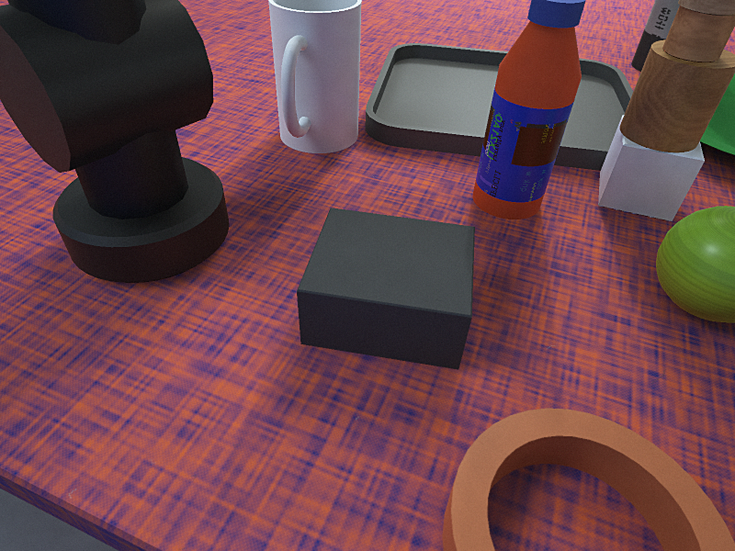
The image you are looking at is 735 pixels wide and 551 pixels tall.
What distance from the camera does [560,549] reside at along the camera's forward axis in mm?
204

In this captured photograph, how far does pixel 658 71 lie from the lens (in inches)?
12.78

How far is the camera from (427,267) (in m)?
0.264

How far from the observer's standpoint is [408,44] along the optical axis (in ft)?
1.935

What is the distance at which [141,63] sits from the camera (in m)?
0.246

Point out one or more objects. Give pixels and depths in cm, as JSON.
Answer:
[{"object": "block", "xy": [647, 178], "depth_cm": 36.1}, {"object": "bottle", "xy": [529, 111], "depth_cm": 31.6}]

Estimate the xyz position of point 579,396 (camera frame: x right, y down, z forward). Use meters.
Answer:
(0.107, 0.061, 0.258)

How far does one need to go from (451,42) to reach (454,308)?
0.522 m

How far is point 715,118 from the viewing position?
50.3 centimetres

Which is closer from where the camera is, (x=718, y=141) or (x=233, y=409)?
(x=233, y=409)

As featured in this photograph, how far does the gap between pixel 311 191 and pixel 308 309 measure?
0.155 m

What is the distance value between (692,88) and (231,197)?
315 millimetres

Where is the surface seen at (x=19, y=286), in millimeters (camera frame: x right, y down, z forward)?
(-206, 7, 302)

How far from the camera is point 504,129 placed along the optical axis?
332 millimetres

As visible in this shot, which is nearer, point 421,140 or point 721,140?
point 421,140

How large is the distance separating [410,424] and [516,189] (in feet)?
0.624

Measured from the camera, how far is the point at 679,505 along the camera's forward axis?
0.194 meters

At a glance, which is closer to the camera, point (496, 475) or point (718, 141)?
point (496, 475)
